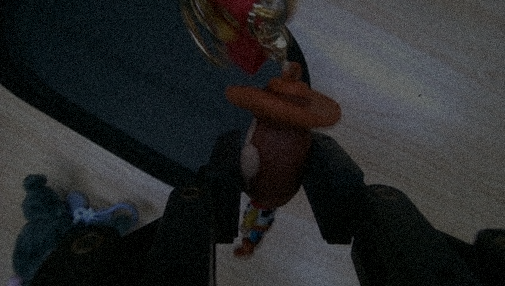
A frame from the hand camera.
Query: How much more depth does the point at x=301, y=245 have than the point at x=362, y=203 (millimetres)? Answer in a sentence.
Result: The additional distance from the camera to the point at x=301, y=245, beyond the point at x=362, y=203, is 157 millimetres.
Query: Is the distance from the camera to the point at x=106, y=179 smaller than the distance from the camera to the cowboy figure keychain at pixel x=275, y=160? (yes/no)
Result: no
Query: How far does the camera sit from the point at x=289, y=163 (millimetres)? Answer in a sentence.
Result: From the viewpoint of this photo, the point at x=289, y=163 is 87 millimetres away.
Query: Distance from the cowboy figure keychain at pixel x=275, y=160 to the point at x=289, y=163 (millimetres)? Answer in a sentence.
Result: A string stretched from the point at x=289, y=163 to the cowboy figure keychain at pixel x=275, y=160 would measure 5 millimetres.
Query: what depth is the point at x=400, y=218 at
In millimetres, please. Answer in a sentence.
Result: Measured from the camera, the point at x=400, y=218 is 61 millimetres away.
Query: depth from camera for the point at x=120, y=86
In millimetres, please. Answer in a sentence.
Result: In this image, the depth of the point at x=120, y=86 is roughly 231 millimetres.
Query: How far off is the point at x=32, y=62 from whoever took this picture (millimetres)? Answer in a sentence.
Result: From where the picture was taken, the point at x=32, y=62 is about 238 millimetres away.
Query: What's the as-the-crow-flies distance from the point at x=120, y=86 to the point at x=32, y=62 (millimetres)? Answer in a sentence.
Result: The Euclidean distance from the point at x=120, y=86 to the point at x=32, y=62 measures 89 millimetres.
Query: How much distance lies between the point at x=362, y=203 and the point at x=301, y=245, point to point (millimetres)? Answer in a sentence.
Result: The segment joining the point at x=362, y=203 and the point at x=301, y=245 has a length of 174 millimetres.
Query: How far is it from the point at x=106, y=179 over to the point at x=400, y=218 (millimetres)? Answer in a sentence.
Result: The estimated distance from the point at x=400, y=218 to the point at x=106, y=179 is 250 millimetres.
